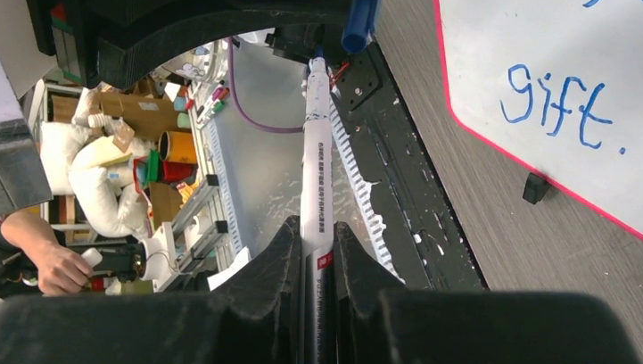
How far into the scene is pixel 627,128, counting from the camera?
Options: 5.5 in | 3.1 in | 9.5 in | 16.5 in
9.5 in
I'm trying to tell which is farther from the camera, pixel 67,186 or pixel 226,221.
Options: pixel 226,221 | pixel 67,186
pixel 67,186
Measure pixel 67,186 to pixel 321,166, straight line.
Options: 88.0 in | 142.1 in | 229.7 in | 54.4 in
142.1 in
Depth-wise, how much farther is pixel 356,158 than pixel 321,166?
Options: 40.2 in | 17.1 in | 11.1 in | 26.2 in
17.1 in
Estimate the real-world distance between pixel 356,158 and pixel 429,63.
Options: 19.3 in | 9.3 in | 6.4 in | 13.4 in
6.4 in
Of pixel 429,63 and pixel 347,174, which lies nearer to the camera?
Options: pixel 429,63 | pixel 347,174
pixel 429,63
how far pixel 226,221 from pixel 347,174
Options: 15.5 in | 10.1 in | 4.3 in | 6.6 in
15.5 in
